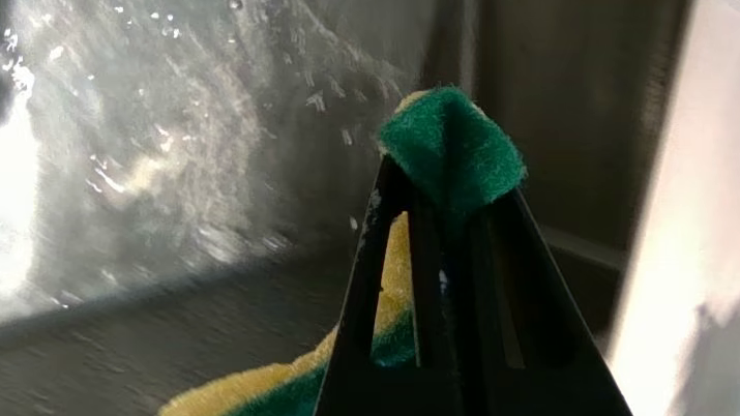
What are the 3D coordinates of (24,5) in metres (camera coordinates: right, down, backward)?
(-0.178, -0.104, -0.346)

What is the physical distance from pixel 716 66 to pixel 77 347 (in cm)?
39.6

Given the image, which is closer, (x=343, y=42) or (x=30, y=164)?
(x=30, y=164)

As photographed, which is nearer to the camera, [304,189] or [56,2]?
[56,2]

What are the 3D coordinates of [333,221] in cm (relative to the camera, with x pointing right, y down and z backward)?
(-2.7, 1.0, -50.4)

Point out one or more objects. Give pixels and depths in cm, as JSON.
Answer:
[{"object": "cutting board", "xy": [712, 221], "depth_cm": 44.1}]

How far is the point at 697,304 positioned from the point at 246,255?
0.308 m

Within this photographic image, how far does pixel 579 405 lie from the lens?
0.261 ft

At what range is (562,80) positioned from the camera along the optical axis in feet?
1.675

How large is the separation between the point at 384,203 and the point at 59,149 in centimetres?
31.3

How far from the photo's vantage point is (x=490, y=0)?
53.6 cm

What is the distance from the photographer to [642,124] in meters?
0.481

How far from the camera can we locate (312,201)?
1.605 ft

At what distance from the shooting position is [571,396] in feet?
0.264

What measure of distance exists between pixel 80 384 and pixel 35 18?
18.9 centimetres

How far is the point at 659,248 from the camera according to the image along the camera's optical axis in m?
0.392

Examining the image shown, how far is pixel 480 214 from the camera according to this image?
4.22 inches

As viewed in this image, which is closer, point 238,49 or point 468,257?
point 468,257
